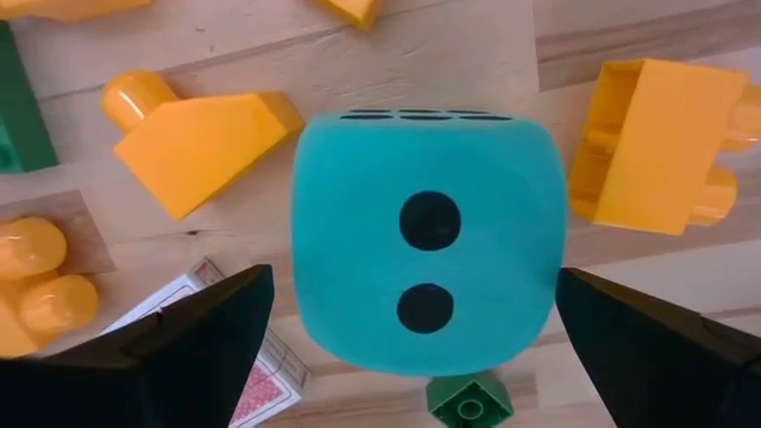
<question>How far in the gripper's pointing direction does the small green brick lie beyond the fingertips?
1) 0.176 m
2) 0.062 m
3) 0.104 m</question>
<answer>2</answer>
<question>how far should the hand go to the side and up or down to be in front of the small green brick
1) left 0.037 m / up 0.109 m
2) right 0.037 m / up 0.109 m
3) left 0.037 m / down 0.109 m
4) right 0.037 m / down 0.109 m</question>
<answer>4</answer>
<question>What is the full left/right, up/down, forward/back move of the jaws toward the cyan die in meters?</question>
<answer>right 0.003 m / up 0.007 m / forward 0.003 m</answer>
